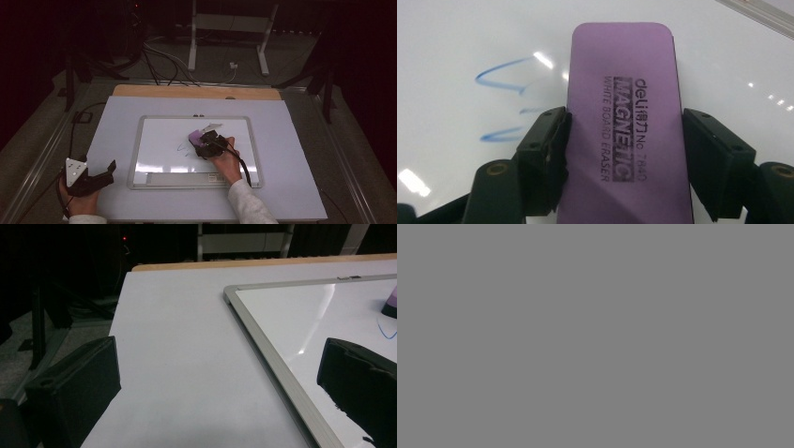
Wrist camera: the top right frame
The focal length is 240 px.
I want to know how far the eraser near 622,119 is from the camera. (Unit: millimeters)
91 millimeters.
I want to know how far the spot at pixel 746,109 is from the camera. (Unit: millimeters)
135 millimeters.
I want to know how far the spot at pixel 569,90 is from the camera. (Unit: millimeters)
97 millimeters.
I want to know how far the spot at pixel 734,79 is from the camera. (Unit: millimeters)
142 millimeters.
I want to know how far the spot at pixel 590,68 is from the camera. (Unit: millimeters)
99 millimeters.
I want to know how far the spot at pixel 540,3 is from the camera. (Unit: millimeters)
162 millimeters.
